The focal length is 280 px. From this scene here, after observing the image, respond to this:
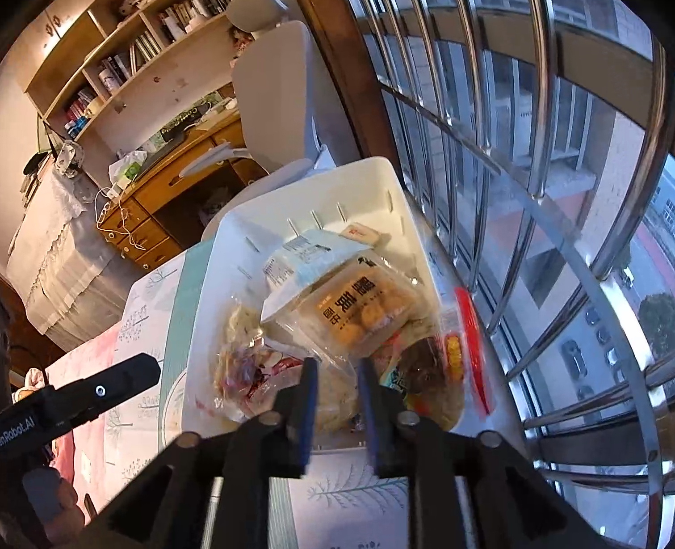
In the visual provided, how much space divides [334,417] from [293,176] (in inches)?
18.21

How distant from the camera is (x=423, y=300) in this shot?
24.0cm

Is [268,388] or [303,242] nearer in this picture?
[268,388]

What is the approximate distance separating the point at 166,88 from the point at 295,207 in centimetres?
146.1

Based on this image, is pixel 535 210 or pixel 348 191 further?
pixel 348 191

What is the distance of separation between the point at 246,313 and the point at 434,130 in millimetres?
526

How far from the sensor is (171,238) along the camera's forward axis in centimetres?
122.2

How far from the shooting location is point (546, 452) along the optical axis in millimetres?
311

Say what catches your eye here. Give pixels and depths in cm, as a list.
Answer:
- white bin (202, 309): 27.8 cm
- red-edged packet (446, 358): 16.3 cm

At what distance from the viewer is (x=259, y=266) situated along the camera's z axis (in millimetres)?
406

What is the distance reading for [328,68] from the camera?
2.201 ft

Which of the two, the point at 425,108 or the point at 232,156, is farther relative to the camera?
the point at 232,156

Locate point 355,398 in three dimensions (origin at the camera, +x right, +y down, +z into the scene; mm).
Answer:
(15, 98, 202)

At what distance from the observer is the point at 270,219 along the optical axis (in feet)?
1.28

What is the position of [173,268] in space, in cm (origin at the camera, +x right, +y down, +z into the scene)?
(-35.3, -1.8, 51.7)

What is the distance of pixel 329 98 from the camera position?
78.2 centimetres

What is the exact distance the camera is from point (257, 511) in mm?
41

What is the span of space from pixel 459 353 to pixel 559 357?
1.770 feet
